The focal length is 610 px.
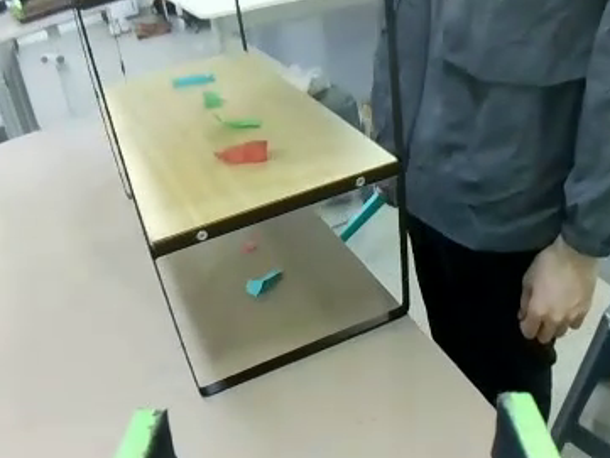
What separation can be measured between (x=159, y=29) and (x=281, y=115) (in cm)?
533.0

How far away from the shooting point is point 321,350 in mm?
536

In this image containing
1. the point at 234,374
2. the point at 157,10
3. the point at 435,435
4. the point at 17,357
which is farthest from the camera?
the point at 157,10

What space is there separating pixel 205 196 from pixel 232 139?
101mm

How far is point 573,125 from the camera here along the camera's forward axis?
0.582 m

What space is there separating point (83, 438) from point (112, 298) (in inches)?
7.52

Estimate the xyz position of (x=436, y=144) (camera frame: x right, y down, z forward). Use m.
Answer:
(0.148, -0.095, 0.670)

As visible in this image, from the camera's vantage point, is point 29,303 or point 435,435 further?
point 29,303

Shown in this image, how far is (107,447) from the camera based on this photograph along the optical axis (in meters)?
0.469

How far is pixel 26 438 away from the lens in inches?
18.93

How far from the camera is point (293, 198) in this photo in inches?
17.66

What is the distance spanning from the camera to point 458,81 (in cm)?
62.1

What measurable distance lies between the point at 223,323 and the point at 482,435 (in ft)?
0.885

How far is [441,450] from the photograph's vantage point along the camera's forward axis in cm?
43.1

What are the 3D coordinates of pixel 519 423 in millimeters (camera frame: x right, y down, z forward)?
(47, 42, 123)

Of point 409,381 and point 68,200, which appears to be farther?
point 68,200

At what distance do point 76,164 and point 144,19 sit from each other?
5.508 m

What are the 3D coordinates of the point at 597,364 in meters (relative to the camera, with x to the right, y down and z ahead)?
(0.575, 0.264, 1.082)

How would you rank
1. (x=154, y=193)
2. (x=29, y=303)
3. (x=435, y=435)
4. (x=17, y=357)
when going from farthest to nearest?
(x=29, y=303) > (x=17, y=357) > (x=154, y=193) > (x=435, y=435)

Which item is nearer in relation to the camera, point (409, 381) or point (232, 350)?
point (409, 381)

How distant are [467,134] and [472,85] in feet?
0.179

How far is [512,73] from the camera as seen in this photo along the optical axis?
56.1cm

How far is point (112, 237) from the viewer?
74.3 cm
